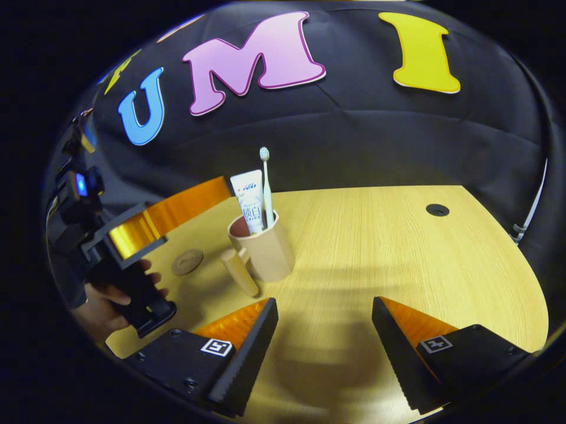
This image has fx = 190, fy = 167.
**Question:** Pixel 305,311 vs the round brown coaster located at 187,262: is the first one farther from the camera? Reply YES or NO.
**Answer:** NO

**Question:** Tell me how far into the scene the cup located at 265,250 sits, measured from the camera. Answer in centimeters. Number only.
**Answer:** 24.4

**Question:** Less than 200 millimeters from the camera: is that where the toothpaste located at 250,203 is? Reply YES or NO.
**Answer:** NO

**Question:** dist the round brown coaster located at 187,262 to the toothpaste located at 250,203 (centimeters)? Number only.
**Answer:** 25.6

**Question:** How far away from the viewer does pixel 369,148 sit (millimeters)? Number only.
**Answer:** 401

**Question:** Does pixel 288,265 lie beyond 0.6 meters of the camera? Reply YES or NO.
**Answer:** NO

